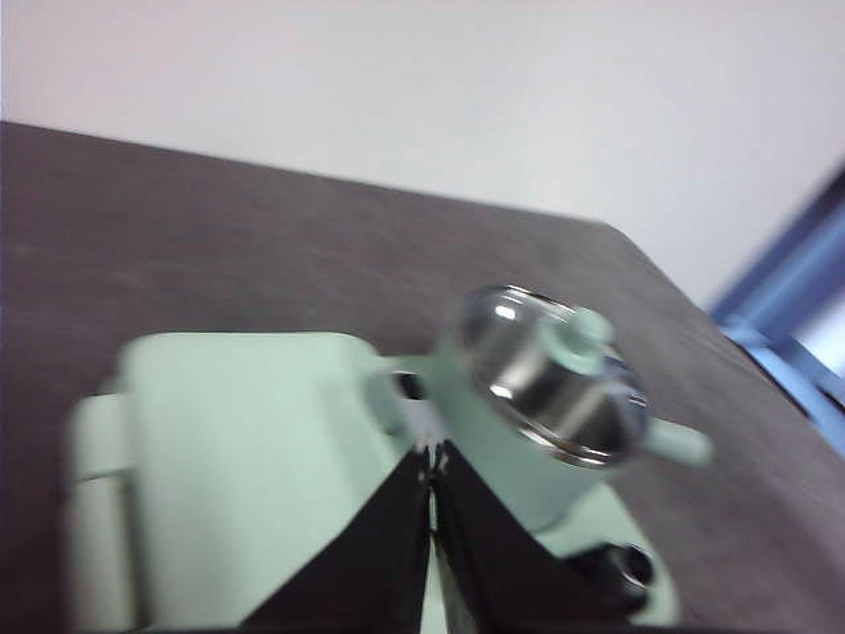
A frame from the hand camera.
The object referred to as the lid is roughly fifteen centimetres long.
